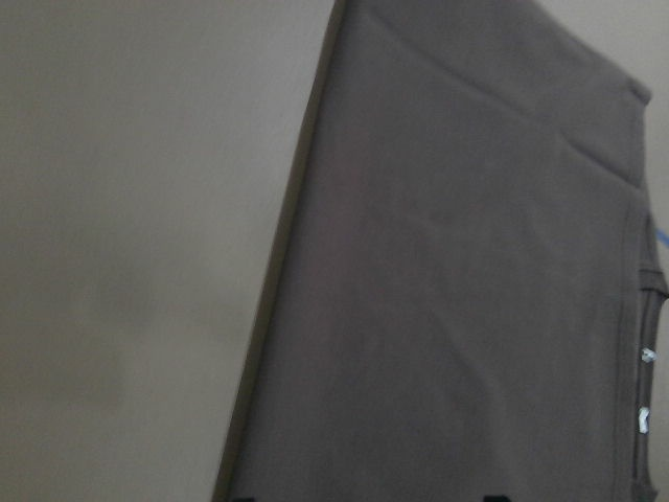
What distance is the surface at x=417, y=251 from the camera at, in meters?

0.257 meters

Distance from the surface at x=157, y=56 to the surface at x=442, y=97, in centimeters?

15.3 centimeters

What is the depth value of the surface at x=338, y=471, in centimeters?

22.4 centimeters

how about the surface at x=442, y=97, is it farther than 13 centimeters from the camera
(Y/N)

Y

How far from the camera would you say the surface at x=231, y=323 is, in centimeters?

20.5 centimeters

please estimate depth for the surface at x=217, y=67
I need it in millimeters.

209 millimeters

